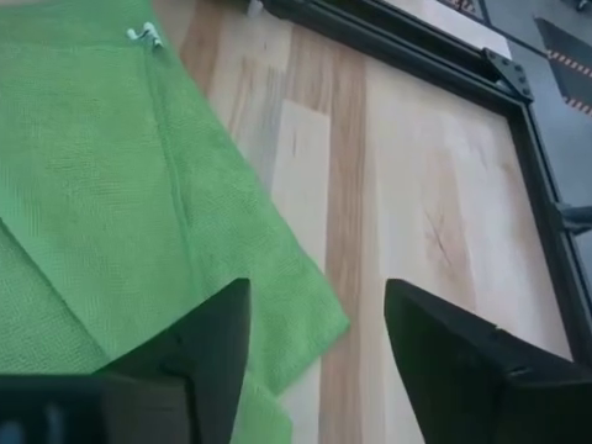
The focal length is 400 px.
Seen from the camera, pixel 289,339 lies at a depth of 9.2 inches.
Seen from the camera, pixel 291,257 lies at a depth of 10.3 inches.
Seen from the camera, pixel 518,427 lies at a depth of 2.2 inches.
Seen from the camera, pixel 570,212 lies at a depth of 15.0 inches.
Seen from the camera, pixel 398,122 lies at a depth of 14.9 inches.
